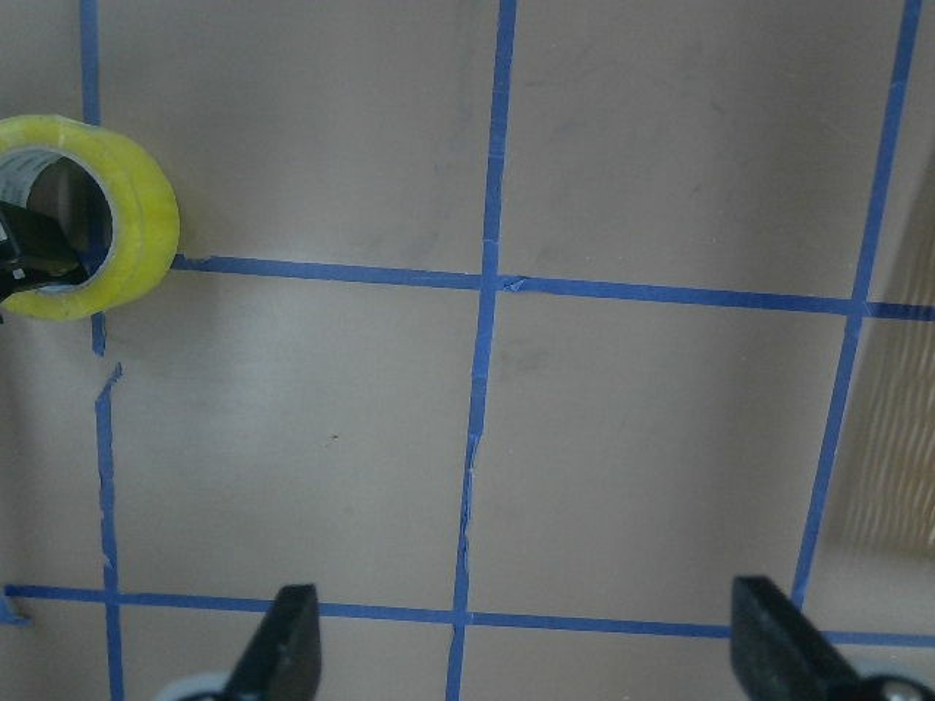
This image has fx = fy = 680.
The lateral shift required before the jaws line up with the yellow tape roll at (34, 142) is 9.7 inches left.
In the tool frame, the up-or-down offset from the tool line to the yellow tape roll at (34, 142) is 5.9 inches up.
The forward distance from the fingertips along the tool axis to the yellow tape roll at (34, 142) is 8.4 inches.
